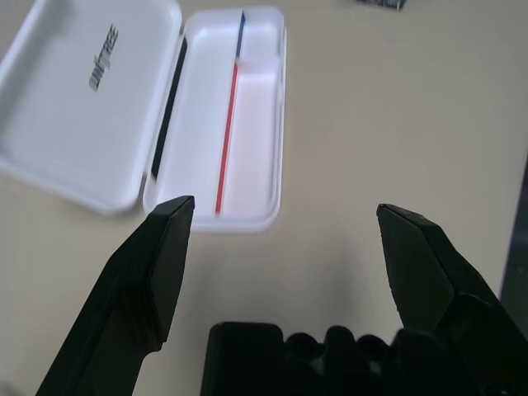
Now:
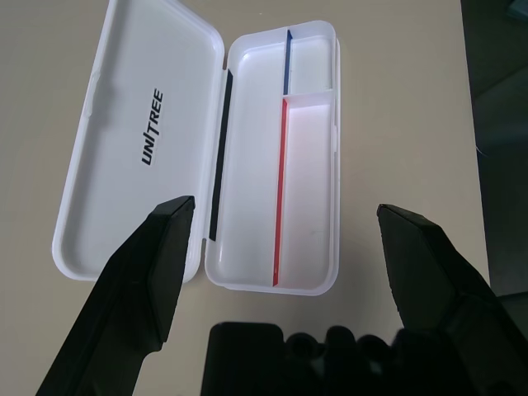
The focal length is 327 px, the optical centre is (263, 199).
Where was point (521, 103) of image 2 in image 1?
out of view
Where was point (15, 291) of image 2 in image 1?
out of view
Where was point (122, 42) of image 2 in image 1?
out of view
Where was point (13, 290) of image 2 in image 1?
out of view
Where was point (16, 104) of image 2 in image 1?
out of view
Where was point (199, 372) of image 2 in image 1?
hidden
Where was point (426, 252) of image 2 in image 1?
on the gripper
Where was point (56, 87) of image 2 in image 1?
out of view
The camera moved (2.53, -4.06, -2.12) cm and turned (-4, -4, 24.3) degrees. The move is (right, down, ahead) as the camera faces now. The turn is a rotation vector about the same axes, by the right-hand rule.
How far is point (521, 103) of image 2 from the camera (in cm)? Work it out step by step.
In image 1: out of view, so can't triangulate
Depth by eye ≈ 33.3 cm
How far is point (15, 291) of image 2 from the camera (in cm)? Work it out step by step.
In image 1: out of view, so can't triangulate
Depth by eye ≈ 28.5 cm
